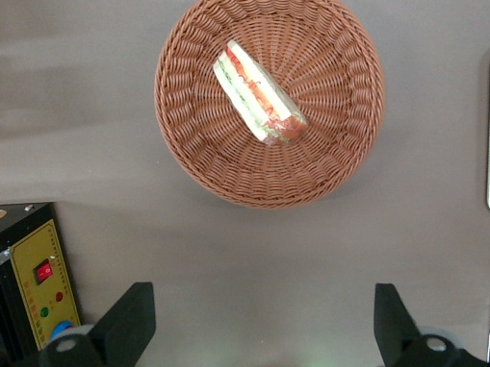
pixel of the black control box: x=38, y=274
basket pixel: x=197, y=165
pixel of the sandwich: x=259, y=93
